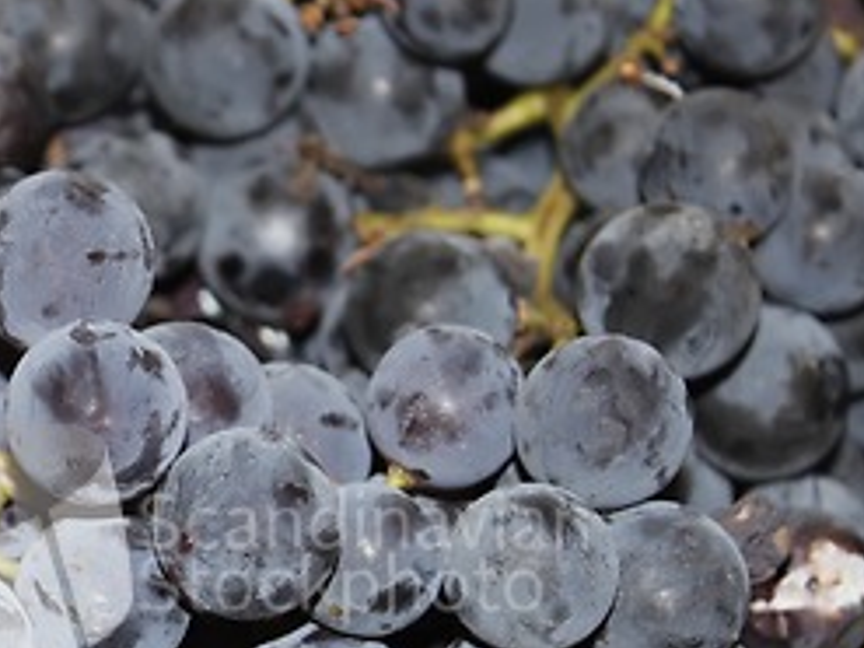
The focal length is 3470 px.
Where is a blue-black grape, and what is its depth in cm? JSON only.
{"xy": [246, 527], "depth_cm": 27.6}
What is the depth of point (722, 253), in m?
0.305
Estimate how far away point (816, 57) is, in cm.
33.8
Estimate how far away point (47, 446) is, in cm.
27.9
